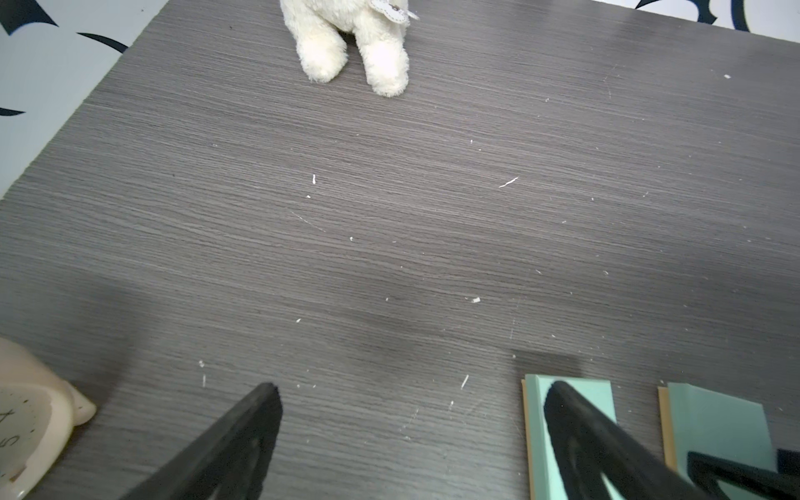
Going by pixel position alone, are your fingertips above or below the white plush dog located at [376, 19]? below
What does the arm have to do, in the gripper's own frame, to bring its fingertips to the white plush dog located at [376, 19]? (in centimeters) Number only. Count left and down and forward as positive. +2.9, -14.2, +25.7
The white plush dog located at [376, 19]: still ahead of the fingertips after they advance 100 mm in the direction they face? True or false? true
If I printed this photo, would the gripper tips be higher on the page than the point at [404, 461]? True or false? true
